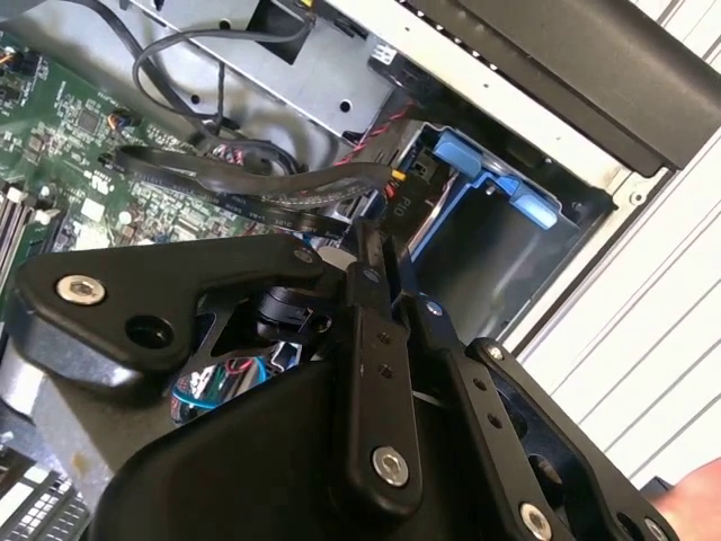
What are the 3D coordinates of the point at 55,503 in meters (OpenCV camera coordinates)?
(-0.232, 0.180, 0.338)

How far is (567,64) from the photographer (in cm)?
13.0

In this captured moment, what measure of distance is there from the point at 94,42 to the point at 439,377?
312 mm

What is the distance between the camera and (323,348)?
0.10 metres

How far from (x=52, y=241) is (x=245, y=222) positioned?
0.453ft

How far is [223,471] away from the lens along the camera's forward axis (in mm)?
60

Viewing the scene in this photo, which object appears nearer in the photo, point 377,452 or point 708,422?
point 377,452

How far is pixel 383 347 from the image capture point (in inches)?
3.57

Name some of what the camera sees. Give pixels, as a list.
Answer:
- flat black disk wire (224, 178)

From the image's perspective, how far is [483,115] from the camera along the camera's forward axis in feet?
0.49

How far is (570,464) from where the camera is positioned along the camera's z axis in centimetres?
9.2

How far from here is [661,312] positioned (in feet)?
1.08

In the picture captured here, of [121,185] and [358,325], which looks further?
[121,185]

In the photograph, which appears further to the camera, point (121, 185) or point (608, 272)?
point (608, 272)

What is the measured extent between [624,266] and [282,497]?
1.078ft

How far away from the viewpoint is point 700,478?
1.569 ft

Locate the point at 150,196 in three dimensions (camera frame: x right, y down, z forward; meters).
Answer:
(-0.141, -0.048, 0.300)

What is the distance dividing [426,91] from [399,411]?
0.394 feet
